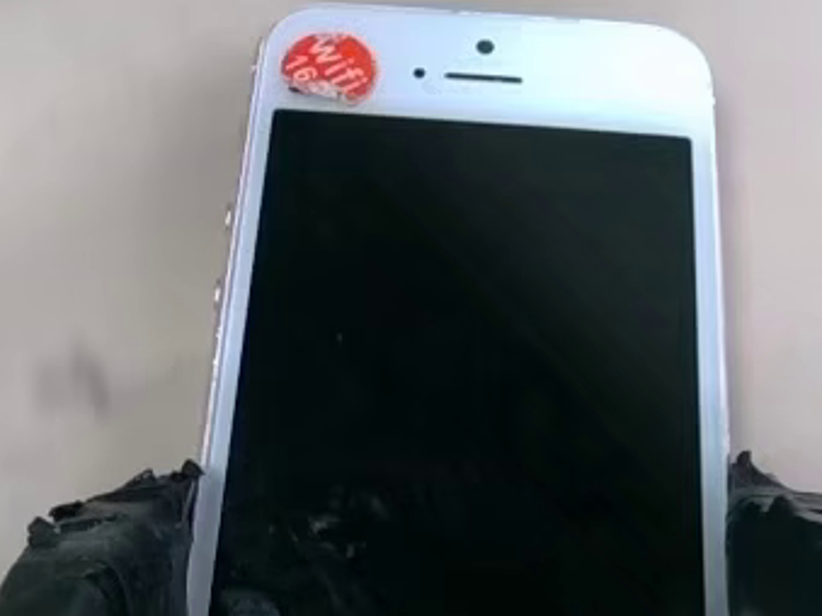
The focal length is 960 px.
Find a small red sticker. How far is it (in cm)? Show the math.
Pixel: (330, 66)
Endpoints: (286, 54), (373, 75)
Size in pixels = √((373 - 286)² + (75 - 54)²) = 89 px
Actual size ≈ 1.1 cm
Depth = focal length · actual size / size in pixels = 960 · 1.1 / 89 = 11.9 cm
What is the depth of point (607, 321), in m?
0.106
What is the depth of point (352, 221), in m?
0.109
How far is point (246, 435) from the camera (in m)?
0.102
